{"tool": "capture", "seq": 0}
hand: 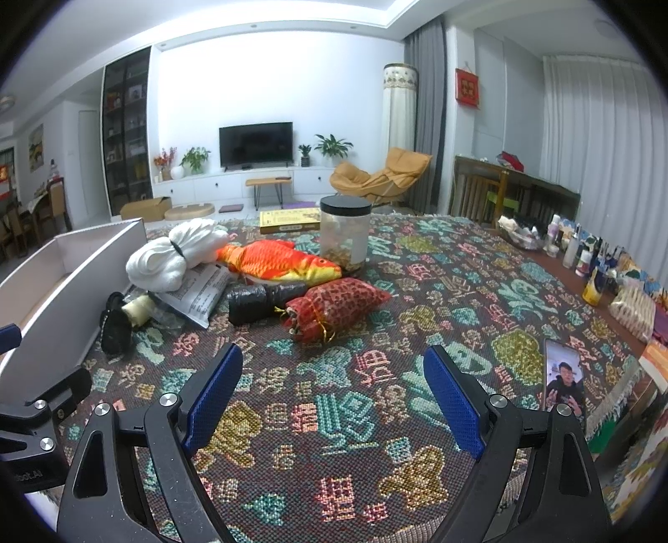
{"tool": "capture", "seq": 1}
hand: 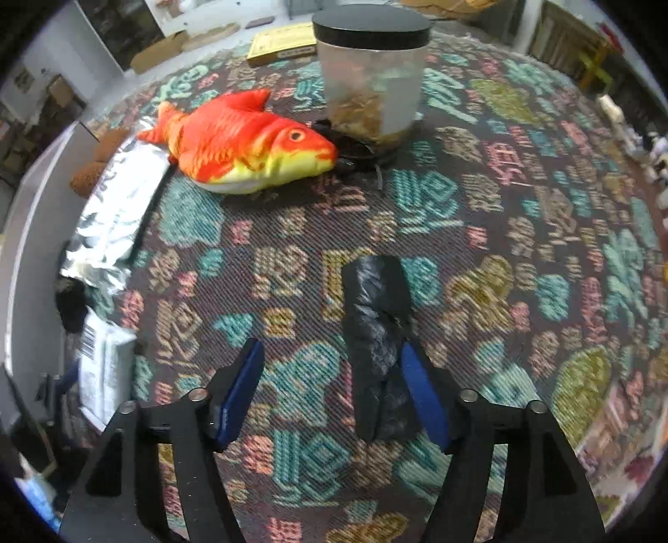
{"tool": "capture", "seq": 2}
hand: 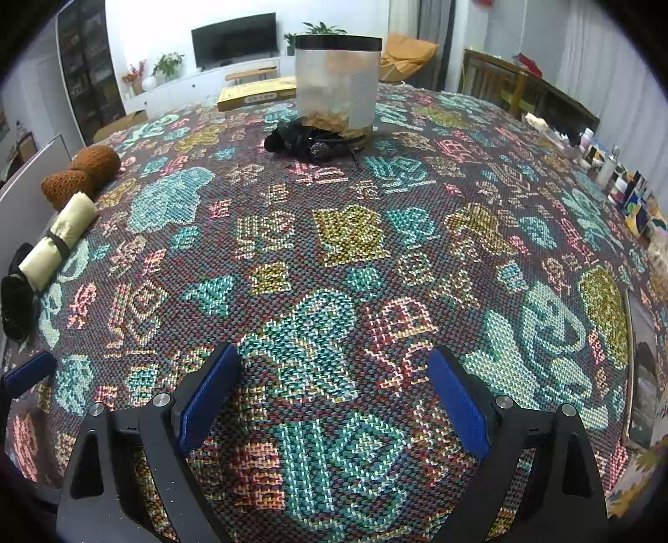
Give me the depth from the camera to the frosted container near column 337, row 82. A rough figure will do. Maybe 0.18 m.
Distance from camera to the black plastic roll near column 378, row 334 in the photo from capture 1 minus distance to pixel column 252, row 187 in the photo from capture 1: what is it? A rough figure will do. Roughly -0.05 m.
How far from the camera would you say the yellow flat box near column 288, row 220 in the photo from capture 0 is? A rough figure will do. Looks like 0.62 m.
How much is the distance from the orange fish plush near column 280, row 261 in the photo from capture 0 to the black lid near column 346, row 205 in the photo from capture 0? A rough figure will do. 0.13 m
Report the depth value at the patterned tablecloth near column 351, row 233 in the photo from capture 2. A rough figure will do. Roughly 0.16 m.
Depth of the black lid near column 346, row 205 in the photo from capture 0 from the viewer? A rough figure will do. The depth is 0.39 m.
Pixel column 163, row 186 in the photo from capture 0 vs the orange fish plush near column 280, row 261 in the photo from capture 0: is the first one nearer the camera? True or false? false
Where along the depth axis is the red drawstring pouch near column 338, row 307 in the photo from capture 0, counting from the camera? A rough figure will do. 0.29 m from the camera.
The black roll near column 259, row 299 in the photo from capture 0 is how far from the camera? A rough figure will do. The camera is 0.31 m from the black roll near column 259, row 299 in the photo from capture 0.
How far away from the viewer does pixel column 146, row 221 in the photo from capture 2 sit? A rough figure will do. That's 0.17 m.
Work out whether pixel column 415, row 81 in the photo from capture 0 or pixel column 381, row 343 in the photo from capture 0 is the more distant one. Pixel column 415, row 81 in the photo from capture 0, it's more distant.
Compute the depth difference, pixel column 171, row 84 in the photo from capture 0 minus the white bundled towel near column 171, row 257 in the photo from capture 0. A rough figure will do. About 1.72 m.
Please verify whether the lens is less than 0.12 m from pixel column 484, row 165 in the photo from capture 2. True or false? false
